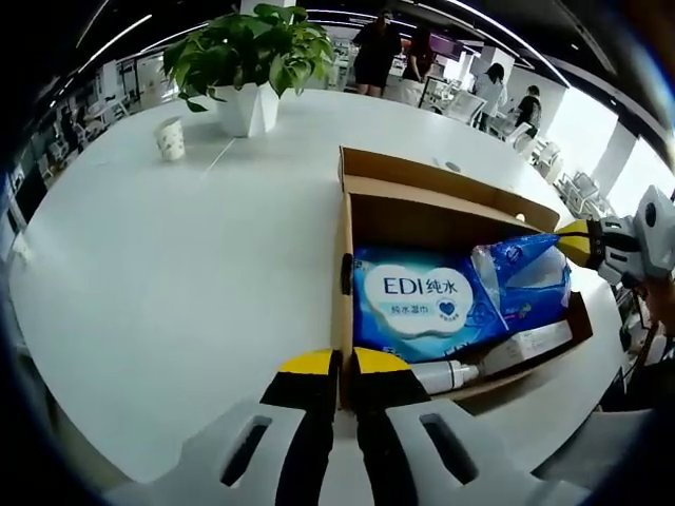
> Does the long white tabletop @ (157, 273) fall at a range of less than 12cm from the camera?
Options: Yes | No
No
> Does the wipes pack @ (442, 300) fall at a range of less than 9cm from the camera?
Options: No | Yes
No
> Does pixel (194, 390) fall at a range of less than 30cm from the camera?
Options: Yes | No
Yes
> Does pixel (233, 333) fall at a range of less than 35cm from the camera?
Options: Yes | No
Yes
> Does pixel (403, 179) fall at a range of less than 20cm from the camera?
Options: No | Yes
No
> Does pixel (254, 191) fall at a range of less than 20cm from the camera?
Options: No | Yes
No
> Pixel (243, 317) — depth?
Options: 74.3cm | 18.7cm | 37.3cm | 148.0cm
18.7cm
